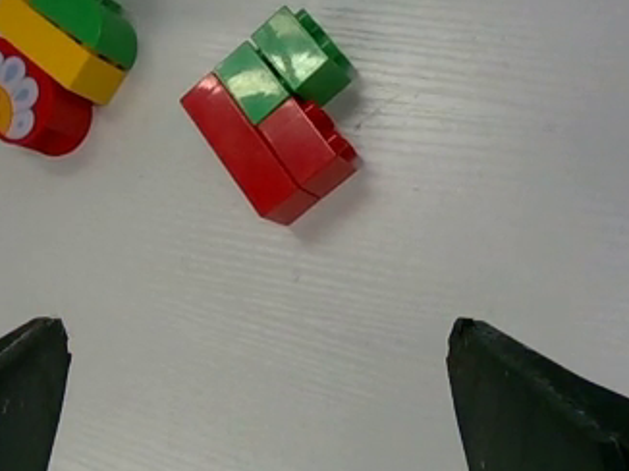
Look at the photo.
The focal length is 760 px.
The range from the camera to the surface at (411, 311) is 30.6 cm.
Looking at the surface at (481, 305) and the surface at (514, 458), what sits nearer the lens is the surface at (514, 458).
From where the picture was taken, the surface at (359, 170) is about 31.8 cm away.
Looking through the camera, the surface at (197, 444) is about 32.7 cm away.
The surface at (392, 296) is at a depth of 30.9 cm.
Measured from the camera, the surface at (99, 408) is 34.3 cm away.
